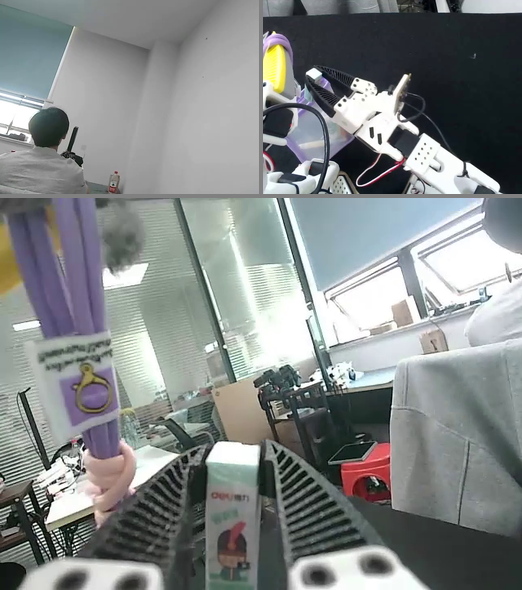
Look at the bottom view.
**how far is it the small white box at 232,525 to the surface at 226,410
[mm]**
2668

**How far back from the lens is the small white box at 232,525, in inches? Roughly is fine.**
5

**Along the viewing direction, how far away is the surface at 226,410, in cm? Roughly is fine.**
278

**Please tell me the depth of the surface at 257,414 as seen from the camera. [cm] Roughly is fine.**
276

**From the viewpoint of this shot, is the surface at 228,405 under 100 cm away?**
No

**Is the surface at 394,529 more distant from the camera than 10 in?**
Yes

